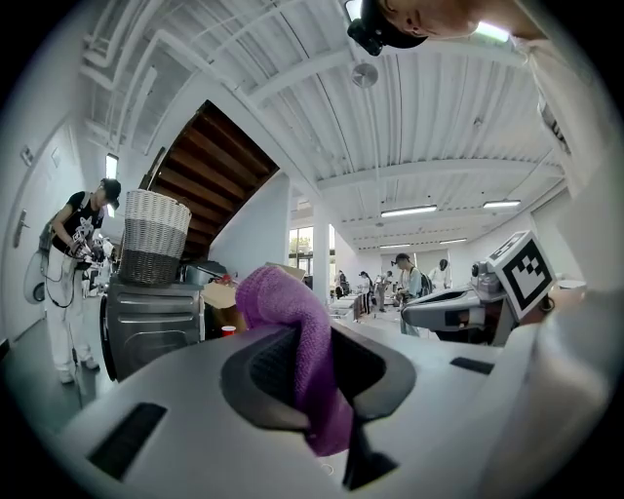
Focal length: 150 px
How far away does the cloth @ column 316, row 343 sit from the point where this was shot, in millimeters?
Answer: 80 mm
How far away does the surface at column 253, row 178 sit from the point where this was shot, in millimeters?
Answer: 1882 mm
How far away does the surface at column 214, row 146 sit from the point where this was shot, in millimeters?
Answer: 1284 mm
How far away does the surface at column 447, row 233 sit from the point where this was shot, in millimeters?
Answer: 3737 mm
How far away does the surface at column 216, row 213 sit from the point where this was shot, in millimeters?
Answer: 2030 mm
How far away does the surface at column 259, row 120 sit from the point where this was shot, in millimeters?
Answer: 1101 mm
